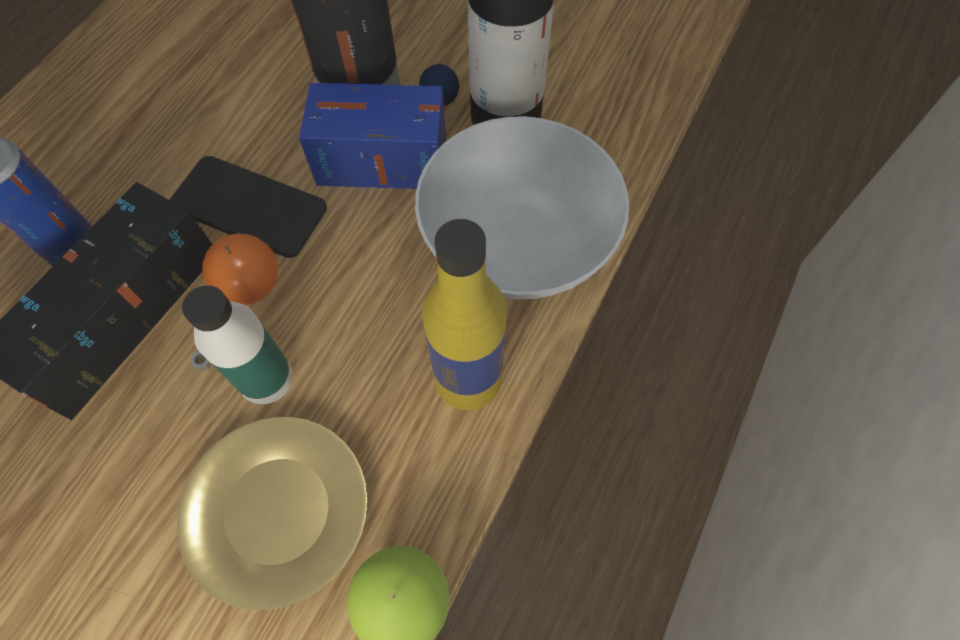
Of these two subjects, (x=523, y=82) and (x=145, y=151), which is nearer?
(x=523, y=82)

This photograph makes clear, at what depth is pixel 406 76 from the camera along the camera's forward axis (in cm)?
75.8

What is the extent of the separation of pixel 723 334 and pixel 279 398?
999 millimetres

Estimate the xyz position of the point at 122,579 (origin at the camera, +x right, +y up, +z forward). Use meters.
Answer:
(-0.281, -0.204, 0.538)

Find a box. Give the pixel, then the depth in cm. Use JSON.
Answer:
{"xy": [371, 133], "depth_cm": 63.0}

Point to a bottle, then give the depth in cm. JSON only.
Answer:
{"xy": [237, 345], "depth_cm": 50.0}

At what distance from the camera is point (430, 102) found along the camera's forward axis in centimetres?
64.5

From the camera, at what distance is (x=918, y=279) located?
29.64 inches

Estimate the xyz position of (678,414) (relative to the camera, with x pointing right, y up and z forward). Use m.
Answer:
(0.373, -0.177, 1.282)

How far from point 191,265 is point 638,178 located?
44.5 cm

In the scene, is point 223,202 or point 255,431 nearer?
point 255,431

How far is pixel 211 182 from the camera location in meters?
0.689

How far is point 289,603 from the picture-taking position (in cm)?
51.5

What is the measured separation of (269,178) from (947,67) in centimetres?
170.7

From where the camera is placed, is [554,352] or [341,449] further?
[554,352]

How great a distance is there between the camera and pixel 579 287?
2.116ft

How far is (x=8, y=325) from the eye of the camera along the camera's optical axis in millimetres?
551

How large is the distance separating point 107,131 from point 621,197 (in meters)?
0.544

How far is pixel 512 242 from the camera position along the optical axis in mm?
662
